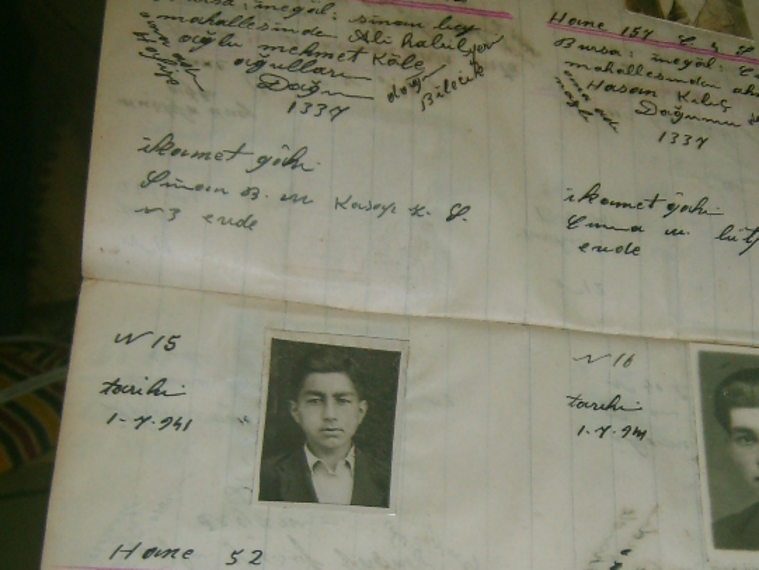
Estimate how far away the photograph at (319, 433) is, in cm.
31.0
